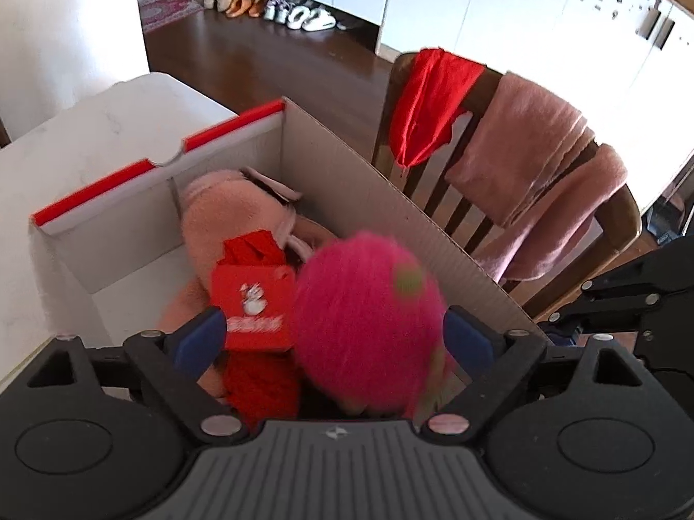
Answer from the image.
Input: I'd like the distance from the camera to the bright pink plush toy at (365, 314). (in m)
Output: 0.152 m
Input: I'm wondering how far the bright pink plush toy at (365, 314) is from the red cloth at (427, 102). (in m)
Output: 0.477 m
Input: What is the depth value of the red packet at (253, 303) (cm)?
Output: 20.1 cm
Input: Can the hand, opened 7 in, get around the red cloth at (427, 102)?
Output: yes
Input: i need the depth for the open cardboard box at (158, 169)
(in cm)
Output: 24.0 cm
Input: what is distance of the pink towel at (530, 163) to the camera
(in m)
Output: 0.518 m
